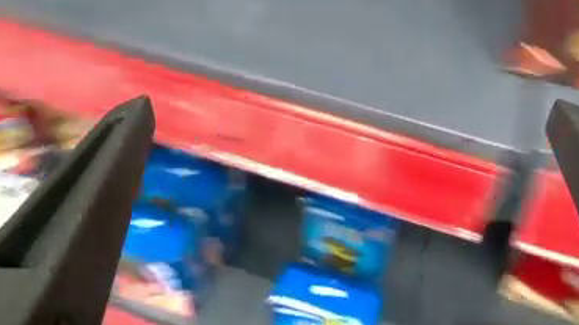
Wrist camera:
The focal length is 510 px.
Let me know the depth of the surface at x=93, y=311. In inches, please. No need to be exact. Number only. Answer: 4
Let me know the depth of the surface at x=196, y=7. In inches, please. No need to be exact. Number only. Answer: 12
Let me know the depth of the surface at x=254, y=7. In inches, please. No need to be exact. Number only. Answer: 12
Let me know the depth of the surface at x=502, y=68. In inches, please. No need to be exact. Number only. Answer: 11
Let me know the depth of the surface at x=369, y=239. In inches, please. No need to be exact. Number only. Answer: 22
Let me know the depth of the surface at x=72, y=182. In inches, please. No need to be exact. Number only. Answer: 4
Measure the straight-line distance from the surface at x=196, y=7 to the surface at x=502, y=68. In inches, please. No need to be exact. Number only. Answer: 7
